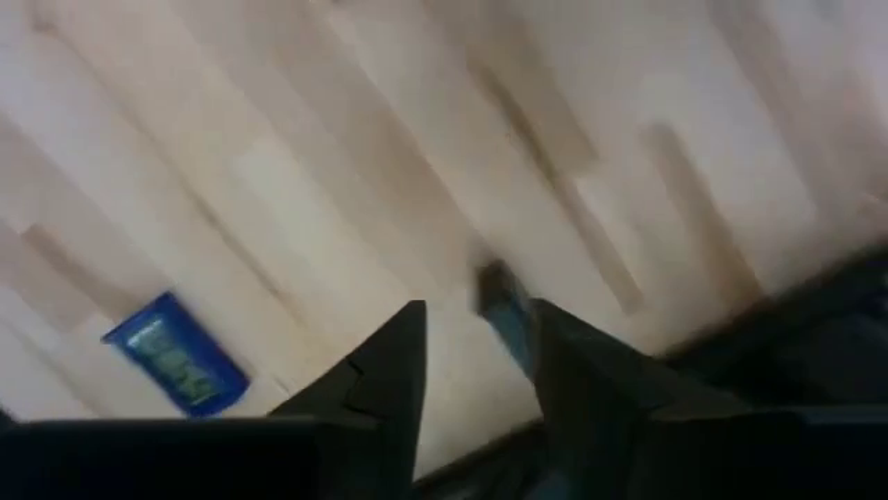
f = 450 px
**Question:** How wide should I open the fingers to get around the blue-topped rectangle? (Unit: m) Number only.
**Answer:** 0.037

**Question:** How long do you think the blue-topped rectangle is? (Unit: m) Number only.
**Answer:** 0.065

